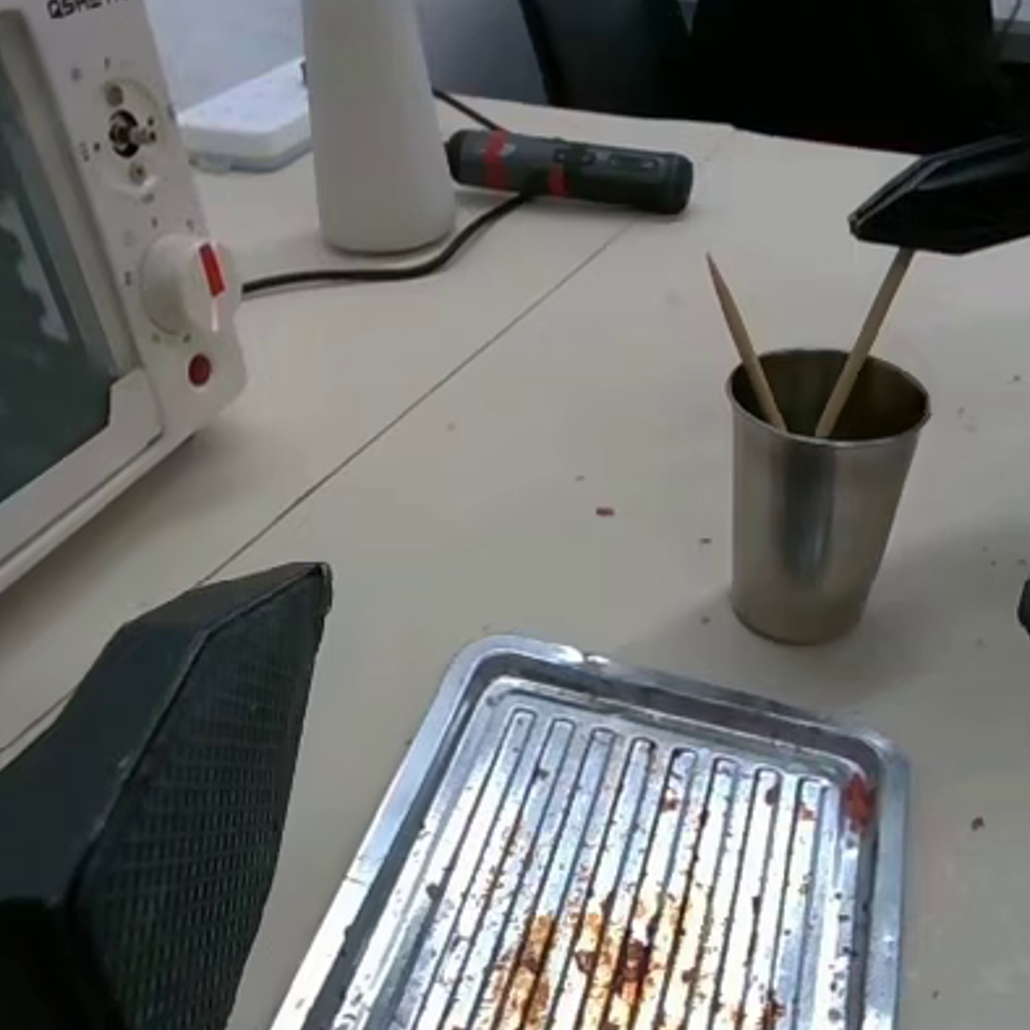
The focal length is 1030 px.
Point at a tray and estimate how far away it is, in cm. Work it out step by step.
Location: (610, 931)
Edge pixels: (335, 901), (900, 901)
Apparent span = 900 − 335 = 565 px
Real span ≈ 14.3 cm
Distance from the camera = focal length × real span ÷ apparent span = 1030 × 14.3 ÷ 565 = 26.1 cm
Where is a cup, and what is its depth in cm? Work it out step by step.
Location: (811, 498)
Edge pixels: (828, 351), (828, 639)
Apparent span = 639 − 351 = 288 px
Real span ≈ 9.3 cm
Distance from the camera = focal length × real span ÷ apparent span = 1030 × 9.3 ÷ 288 = 33.3 cm
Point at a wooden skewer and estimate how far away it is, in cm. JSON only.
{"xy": [772, 419], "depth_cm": 32.1}
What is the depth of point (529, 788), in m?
0.288
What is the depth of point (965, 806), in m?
0.281
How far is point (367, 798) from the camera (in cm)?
28.9
